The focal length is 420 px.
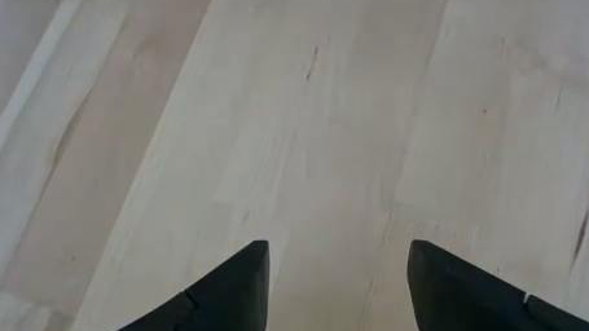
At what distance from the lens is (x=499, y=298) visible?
0.071 metres

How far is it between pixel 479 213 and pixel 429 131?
0.055 meters

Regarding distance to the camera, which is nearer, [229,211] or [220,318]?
[220,318]

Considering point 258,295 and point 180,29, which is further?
point 180,29

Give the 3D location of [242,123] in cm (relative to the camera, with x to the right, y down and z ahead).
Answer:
(-3.1, -2.5, 25.0)

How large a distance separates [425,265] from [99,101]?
9.11 inches

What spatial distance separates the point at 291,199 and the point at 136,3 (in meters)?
0.166

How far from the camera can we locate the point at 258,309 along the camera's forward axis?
0.089 m

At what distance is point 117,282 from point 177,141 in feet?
0.282

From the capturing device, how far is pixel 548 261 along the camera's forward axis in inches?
8.71

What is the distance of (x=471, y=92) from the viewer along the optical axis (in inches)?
9.93

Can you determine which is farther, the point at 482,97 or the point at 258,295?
the point at 482,97

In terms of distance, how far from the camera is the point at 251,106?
0.831ft

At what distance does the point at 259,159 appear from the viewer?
24.3 centimetres

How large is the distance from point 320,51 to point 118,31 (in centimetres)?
12.9

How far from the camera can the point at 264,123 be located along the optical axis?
0.250m

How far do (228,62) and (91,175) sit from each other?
0.346 feet

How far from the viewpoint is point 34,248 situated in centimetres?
23.0

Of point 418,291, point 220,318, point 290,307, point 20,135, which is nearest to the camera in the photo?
point 220,318

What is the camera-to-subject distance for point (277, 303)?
0.219 metres

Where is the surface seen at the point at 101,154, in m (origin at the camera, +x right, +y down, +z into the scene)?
(-0.113, -0.006, 0.246)

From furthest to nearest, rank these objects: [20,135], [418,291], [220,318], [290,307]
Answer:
[20,135]
[290,307]
[418,291]
[220,318]

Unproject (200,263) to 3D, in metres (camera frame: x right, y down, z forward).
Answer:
(-0.052, 0.054, 0.227)
